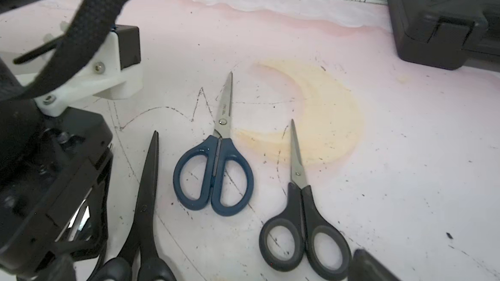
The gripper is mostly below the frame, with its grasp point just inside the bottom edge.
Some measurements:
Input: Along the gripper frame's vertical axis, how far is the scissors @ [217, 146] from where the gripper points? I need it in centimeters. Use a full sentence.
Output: The up/down move of the end effector in its own frame that lines it up with the scissors @ [217, 146] is 6.4 cm down.
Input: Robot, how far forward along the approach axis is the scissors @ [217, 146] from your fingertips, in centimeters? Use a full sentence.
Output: The axial distance from the jaws to the scissors @ [217, 146] is 15.8 cm.
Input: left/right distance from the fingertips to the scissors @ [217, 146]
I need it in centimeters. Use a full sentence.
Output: Laterally, the scissors @ [217, 146] lie away from the gripper tips by 0.6 cm to the right.
